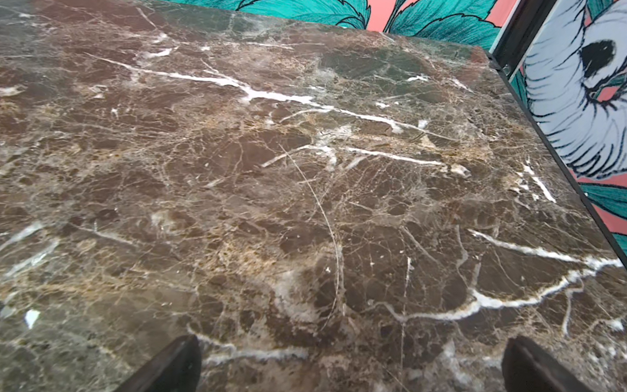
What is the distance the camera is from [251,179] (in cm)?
21.9

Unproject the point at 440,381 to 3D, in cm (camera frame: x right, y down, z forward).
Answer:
(6.7, 8.9, 15.4)

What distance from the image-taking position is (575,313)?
17.8 centimetres

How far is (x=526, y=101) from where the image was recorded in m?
0.39

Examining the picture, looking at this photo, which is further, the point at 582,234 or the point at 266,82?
the point at 266,82

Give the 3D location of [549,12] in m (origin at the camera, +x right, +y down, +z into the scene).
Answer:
(0.305, -0.222, 0.348)

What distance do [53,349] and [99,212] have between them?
0.229ft

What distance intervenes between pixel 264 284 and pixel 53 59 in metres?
0.26

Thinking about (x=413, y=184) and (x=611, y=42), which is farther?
(x=611, y=42)

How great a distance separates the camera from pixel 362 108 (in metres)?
0.28

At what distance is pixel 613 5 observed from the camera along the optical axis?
27.2 centimetres

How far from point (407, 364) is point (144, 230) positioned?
0.538ft

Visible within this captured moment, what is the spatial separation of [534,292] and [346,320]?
0.13m

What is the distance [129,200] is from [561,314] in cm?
27.7

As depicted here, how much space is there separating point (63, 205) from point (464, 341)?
0.797 ft

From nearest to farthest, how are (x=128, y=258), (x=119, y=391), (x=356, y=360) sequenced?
(x=119, y=391)
(x=356, y=360)
(x=128, y=258)

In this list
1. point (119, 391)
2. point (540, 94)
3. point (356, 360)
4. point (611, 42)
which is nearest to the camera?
point (119, 391)

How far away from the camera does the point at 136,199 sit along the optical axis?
20.4 centimetres

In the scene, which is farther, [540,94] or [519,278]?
[540,94]

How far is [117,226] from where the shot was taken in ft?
0.63

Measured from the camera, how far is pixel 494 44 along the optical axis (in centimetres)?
41.1

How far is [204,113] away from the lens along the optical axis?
9.99 inches

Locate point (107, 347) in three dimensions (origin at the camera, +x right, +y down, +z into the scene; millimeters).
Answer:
(-94, 65, 157)
